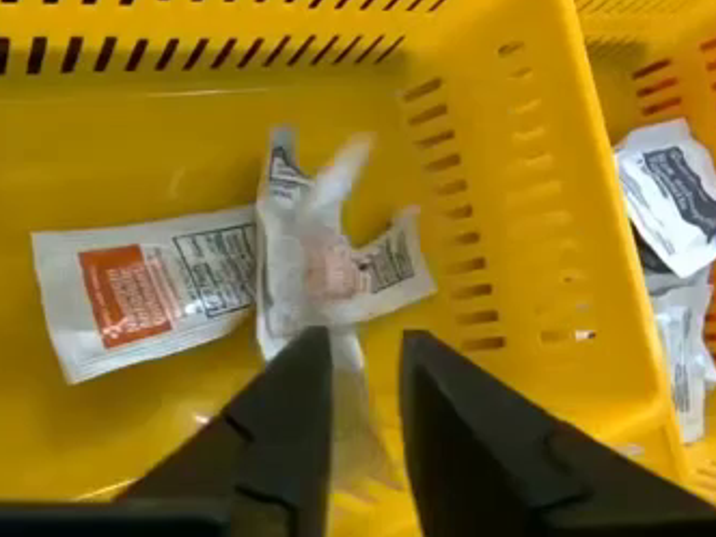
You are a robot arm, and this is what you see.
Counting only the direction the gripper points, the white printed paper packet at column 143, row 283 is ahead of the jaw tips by 4 cm.
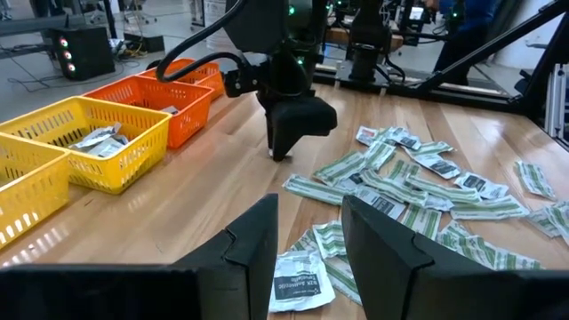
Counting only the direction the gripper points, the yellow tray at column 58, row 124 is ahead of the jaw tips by 26 cm.
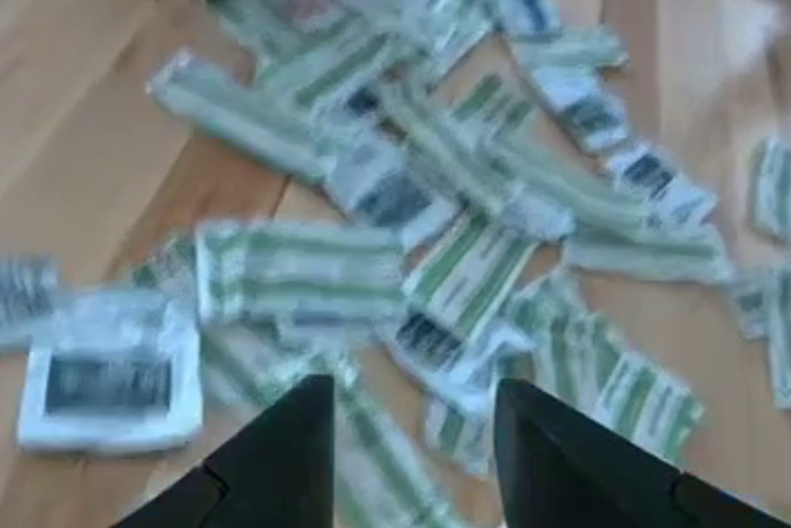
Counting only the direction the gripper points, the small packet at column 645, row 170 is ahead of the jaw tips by 29 cm.
